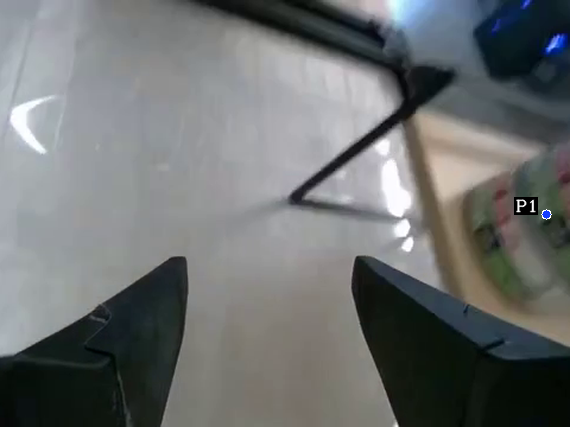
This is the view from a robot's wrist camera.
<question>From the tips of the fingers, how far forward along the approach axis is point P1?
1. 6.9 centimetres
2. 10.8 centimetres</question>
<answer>1</answer>
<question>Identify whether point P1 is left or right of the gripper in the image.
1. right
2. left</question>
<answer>1</answer>
